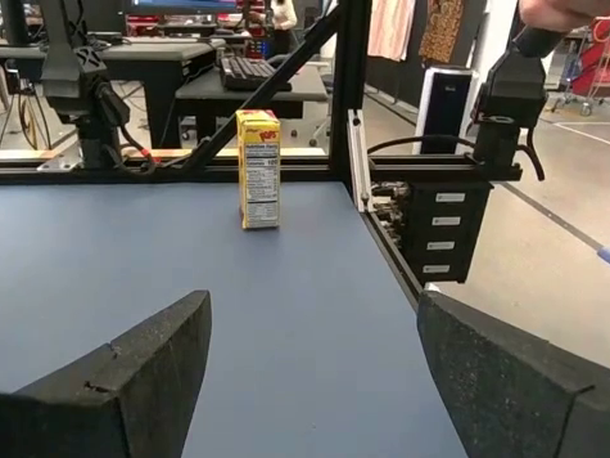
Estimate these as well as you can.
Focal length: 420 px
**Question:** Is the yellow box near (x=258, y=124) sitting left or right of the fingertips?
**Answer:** left

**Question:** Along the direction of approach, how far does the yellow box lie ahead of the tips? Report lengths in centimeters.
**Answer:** around 34.1 centimeters

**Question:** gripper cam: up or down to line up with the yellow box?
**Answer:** up

